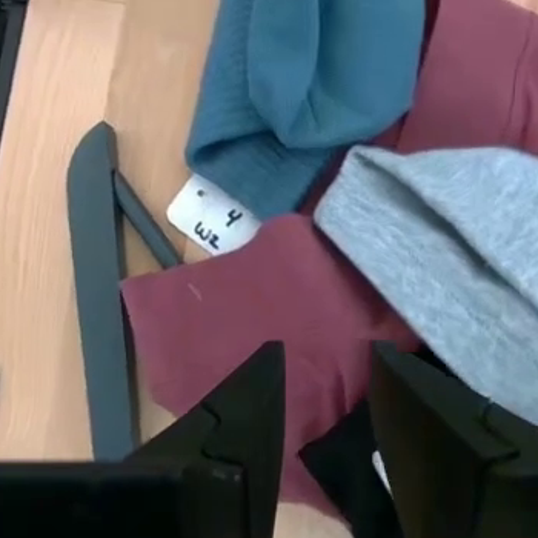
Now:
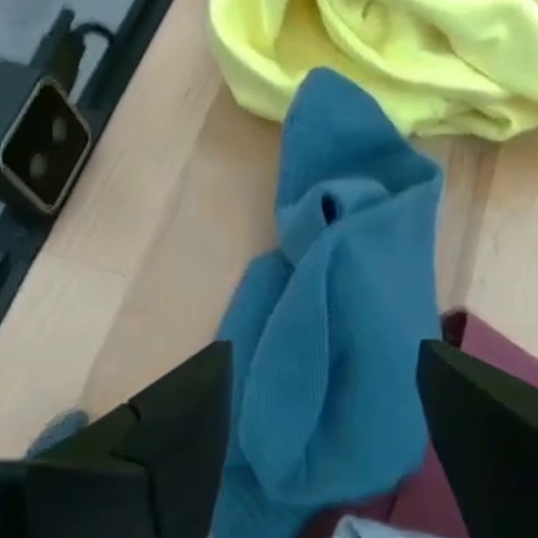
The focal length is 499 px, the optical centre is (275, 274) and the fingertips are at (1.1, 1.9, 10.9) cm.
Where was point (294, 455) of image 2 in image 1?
[298, 98]
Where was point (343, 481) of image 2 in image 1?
[347, 117]
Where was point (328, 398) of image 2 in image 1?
[322, 44]
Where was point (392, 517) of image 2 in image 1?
[400, 140]
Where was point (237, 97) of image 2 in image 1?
out of view
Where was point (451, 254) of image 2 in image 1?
out of view
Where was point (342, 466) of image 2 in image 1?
[343, 103]
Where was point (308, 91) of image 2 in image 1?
out of view
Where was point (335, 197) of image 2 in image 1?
out of view
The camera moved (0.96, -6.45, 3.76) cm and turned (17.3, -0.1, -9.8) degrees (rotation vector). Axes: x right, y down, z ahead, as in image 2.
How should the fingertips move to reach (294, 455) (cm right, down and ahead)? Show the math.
Match in image 1: (298, 98)
Lens distortion: small
Corrected for the turn = (298, 98) rotated by (-17.3, 0.1, 9.8) degrees = (313, 261)
Disparity in y = 261 - 455 = -194 px
Pixels from centre = 261 - 274 = -13 px
Depth = (focal length × move down - pixels from centre × move ahead) / disparity = (499 × (-6.45) - (-13) × 3.76) / (-194) = (-3218.55 - (-48.88)) / (-194) = -3169.67 / (-194) = 16.3 cm
Right of the camera = (x - centre x) × depth / focal length = (294 - 275) × 16.3 / 499 = 0.6 cm
Down from the camera = (y - centre y) × depth / focal length = (455 - 274) × 16.3 / 499 = 5.9 cm
Offset = (right, down, depth) - fingertips = (0.6, 5.9, 16.3) - (1.1, 1.9, 10.9) = (-0.5, 4.0, 5.4) cm
Between the fingers? no
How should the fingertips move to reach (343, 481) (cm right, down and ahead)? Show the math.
Match in image 1: (347, 117)
Lens distortion: small
Corrected for the turn = (347, 117) rotated by (-17.3, 0.1, 9.8) degrees = (357, 286)
Disparity in y = 286 - 481 = -195 px
Pixels from centre = 286 - 274 = 12 px
Depth = (focal length × move down - pixels from centre × move ahead) / disparity = (499 × (-6.45) - 12 × 3.76) / (-195) = (-3218.55 - 45.12) / (-195) = -3263.67 / (-195) = 16.7 cm
Right of the camera = (x - centre x) × depth / focal length = (343 - 275) × 16.7 / 499 = 2.3 cm
Down from the camera = (y - centre y) × depth / focal length = (481 - 274) × 16.7 / 499 = 6.9 cm
Offset = (right, down, depth) - fingertips = (2.3, 6.9, 16.7) - (1.1, 1.9, 10.9) = (1.2, 5.0, 5.8) cm
Between the fingers? no
